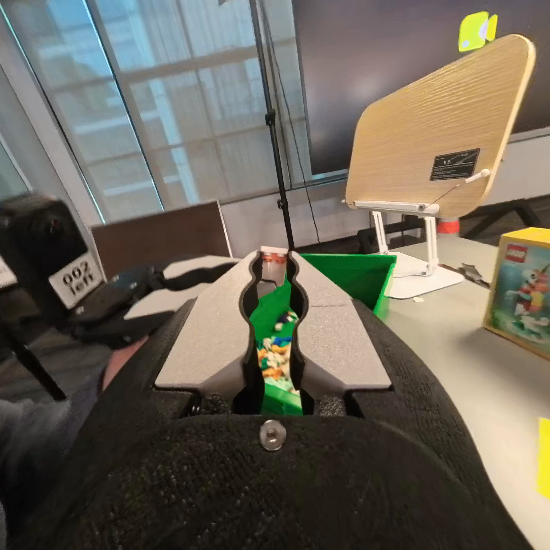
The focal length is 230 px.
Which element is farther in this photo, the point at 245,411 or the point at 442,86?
the point at 442,86

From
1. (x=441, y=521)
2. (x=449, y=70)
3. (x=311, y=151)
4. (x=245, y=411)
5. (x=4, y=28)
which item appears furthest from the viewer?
(x=4, y=28)

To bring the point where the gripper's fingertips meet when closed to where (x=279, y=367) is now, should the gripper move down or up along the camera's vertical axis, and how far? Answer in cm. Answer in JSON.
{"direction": "down", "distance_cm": 14.9}

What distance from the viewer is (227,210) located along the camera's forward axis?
9.071 feet

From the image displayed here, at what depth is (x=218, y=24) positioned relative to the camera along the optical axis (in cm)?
216.5

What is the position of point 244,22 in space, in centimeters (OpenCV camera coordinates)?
(-28.7, -237.4, 216.9)

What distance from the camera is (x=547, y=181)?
2.893 meters

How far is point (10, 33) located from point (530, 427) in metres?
3.948

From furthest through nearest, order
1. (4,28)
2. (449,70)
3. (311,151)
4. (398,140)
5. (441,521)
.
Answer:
(4,28) > (311,151) > (398,140) > (449,70) > (441,521)

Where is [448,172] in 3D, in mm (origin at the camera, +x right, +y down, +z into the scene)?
(284, -168, 379)

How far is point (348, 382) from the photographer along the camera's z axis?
0.211ft

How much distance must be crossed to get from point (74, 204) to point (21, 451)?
10.505ft

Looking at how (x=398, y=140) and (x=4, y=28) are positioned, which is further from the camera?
(x=4, y=28)

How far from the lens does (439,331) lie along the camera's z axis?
0.356 metres

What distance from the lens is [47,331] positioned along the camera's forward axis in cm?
229.6

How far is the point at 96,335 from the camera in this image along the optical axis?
0.491 ft

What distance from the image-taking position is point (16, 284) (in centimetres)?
67.7

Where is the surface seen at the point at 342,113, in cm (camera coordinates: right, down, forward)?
(36.0, -86.4, 123.8)

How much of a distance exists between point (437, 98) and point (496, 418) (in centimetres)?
47.6

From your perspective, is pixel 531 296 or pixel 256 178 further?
pixel 256 178

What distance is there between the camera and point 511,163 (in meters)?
2.786

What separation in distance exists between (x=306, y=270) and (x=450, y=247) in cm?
69.5

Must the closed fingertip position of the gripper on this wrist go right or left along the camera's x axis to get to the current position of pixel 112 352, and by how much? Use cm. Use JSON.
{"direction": "left", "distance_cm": 121.9}

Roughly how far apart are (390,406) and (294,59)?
3.131 m

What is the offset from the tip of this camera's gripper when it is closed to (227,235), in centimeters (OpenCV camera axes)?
(-56.2, -45.0, 258.3)

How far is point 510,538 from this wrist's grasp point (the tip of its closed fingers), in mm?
134

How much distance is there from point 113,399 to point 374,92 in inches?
63.62
